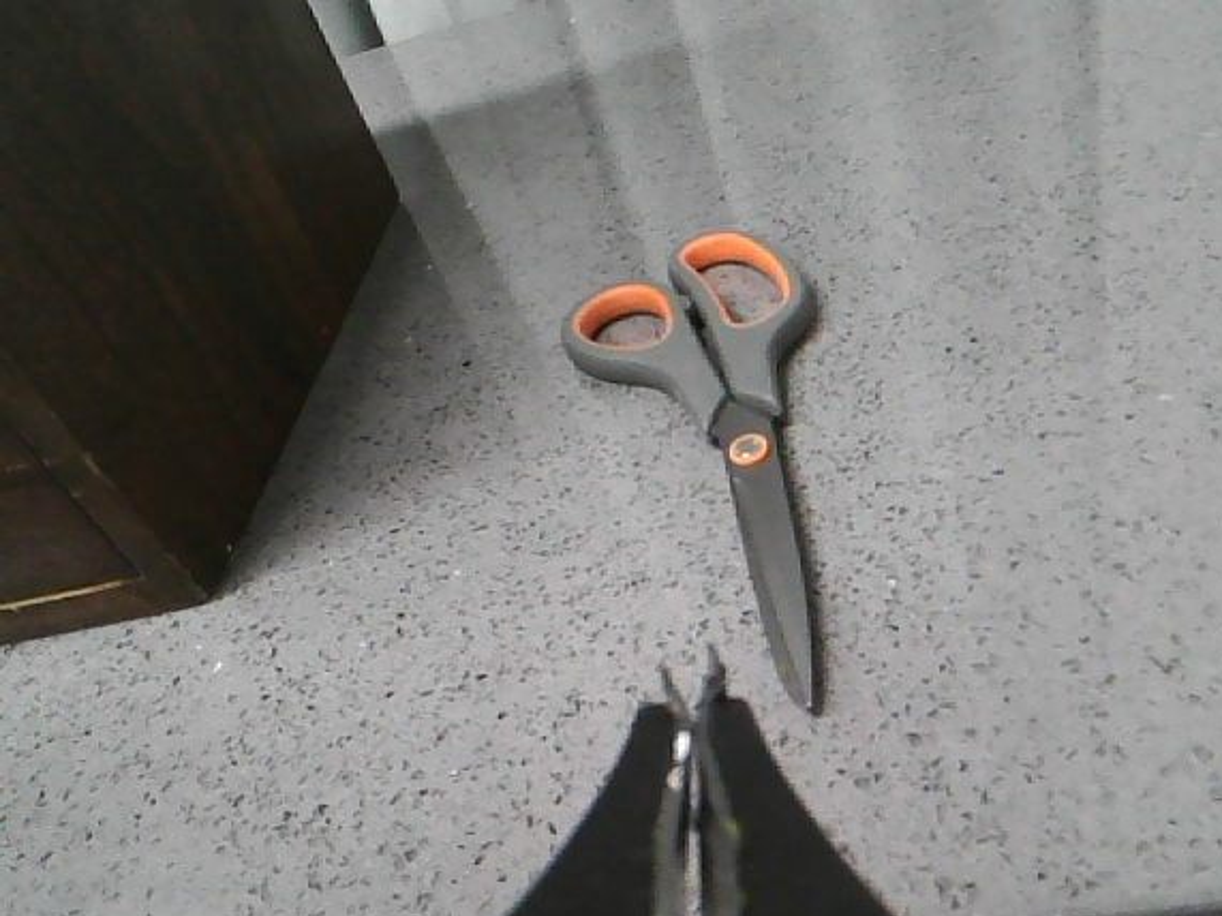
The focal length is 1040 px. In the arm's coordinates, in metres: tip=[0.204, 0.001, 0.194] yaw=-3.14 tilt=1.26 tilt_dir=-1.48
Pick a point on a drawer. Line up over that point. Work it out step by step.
Drawer: at (54, 551)
Going straight down, the gripper lands: below the image
Gap right in the image: about -0.187 m
Gap up in the image: about 0.143 m
Image right, in the arm's axes = (cos(yaw), sin(yaw)) = (cos(-3.14), sin(-3.14)) = (-1.000, -0.002)
Image up, in the arm's axes = (-sin(yaw), cos(yaw)) = (0.002, -1.000)
Move = gap right * image right + gap up * image up = -0.187 * (-1.000, -0.002) + 0.143 * (0.002, -1.000) = (0.187, -0.143) m
Goal = tip + move = (0.204, 0.001) + (0.187, -0.143) = (0.391, -0.142) m
Length of the move = sqrt(0.187^2 + (-0.143)^2) = 0.235 m
Lined up to begin with (within 0.02 m)? 0.235 >= 0.02, so no
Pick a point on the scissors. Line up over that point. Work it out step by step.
Scissors: at (715, 362)
Going straight down, the gripper lands: below the image
Gap right in the image: about -0.010 m
Gap up in the image: about 0.199 m
Image right, in the arm's axes = (cos(yaw), sin(yaw)) = (cos(-3.14), sin(-3.14)) = (-1.000, -0.002)
Image up, in the arm's axes = (-sin(yaw), cos(yaw)) = (0.002, -1.000)
Move = gap right * image right + gap up * image up = -0.010 * (-1.000, -0.002) + 0.199 * (0.002, -1.000) = (0.010, -0.199) m
Goal = tip + move = (0.204, 0.001) + (0.010, -0.199) = (0.214, -0.198) m
Length of the move = sqrt(0.010^2 + (-0.199)^2) = 0.199 m
Lined up to begin with (within 0.02 m)? 0.199 >= 0.02, so no
